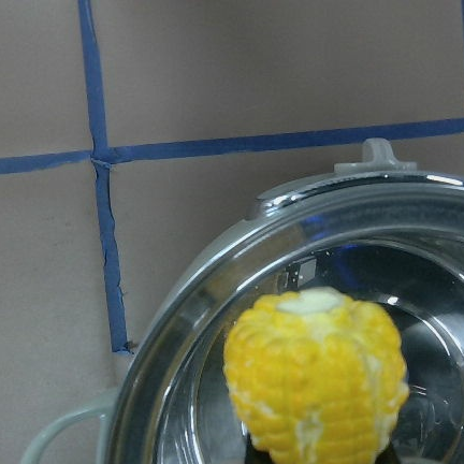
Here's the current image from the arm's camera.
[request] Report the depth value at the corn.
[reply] 120 mm
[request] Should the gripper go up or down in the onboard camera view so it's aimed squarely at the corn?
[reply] up
